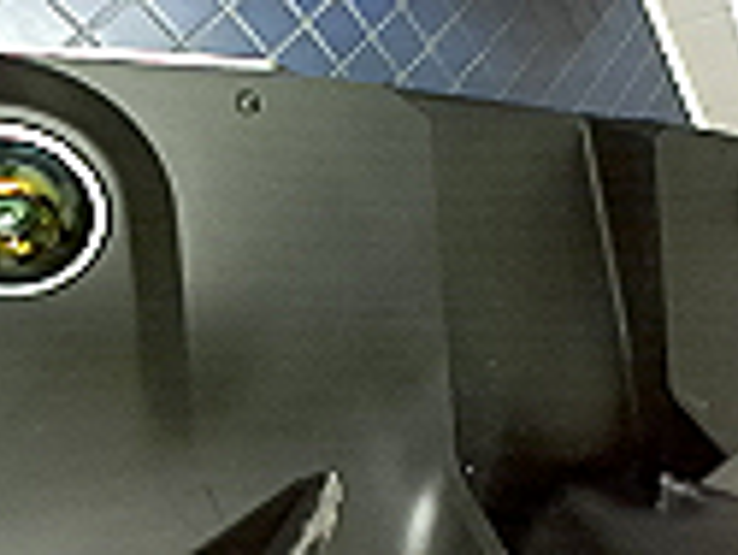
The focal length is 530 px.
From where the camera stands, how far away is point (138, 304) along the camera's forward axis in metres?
0.19

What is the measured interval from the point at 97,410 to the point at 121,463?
21mm

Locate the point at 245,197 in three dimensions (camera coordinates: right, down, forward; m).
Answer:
(-0.049, -0.032, 0.214)

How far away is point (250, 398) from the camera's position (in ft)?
0.69

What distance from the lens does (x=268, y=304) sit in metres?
0.22

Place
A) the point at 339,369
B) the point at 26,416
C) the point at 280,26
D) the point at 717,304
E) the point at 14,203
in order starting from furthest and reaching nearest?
the point at 280,26 → the point at 717,304 → the point at 339,369 → the point at 26,416 → the point at 14,203

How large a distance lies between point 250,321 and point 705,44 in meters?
0.86

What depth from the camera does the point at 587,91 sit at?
713mm

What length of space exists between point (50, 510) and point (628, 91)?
0.83 m

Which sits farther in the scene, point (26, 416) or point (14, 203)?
point (26, 416)

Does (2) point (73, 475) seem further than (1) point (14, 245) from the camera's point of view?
Yes

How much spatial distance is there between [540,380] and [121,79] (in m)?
0.28

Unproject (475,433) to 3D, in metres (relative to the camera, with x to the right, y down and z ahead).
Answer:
(0.061, 0.091, 0.300)

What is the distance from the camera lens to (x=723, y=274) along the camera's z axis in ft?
1.30

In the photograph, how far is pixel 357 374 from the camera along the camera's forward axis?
235mm

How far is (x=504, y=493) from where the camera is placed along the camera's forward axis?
12.05 inches

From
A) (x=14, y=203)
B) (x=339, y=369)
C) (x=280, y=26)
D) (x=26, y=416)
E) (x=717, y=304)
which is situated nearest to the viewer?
(x=14, y=203)

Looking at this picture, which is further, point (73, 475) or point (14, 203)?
point (73, 475)

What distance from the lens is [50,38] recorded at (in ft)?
1.35

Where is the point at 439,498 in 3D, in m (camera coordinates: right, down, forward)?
(0.034, 0.106, 0.249)

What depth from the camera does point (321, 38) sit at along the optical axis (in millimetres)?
517

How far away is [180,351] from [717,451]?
34.6 centimetres

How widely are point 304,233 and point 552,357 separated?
0.20 m
